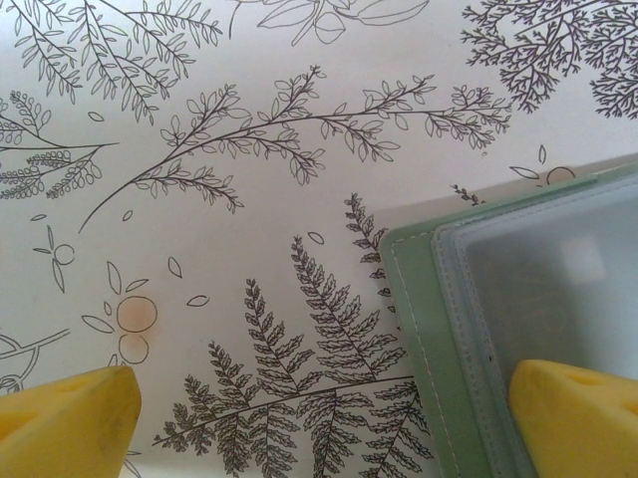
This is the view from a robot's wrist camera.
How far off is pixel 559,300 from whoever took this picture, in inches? About 4.0 in
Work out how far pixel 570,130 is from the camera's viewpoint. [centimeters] About 10.4 cm
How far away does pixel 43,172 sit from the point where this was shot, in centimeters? About 12.2 cm
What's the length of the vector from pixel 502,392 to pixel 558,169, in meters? About 0.062 m
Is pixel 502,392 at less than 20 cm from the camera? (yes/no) Yes
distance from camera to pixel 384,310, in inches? About 4.2 in
